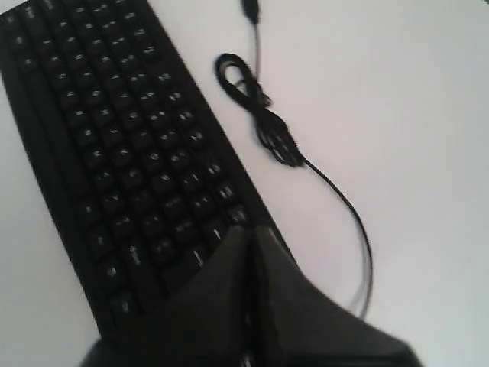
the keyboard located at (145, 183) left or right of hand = left
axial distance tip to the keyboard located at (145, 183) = 15.4 cm
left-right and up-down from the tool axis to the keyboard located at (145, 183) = left: 7.2 cm; down: 3.3 cm
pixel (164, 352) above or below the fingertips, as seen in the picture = below
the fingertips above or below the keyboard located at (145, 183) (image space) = below
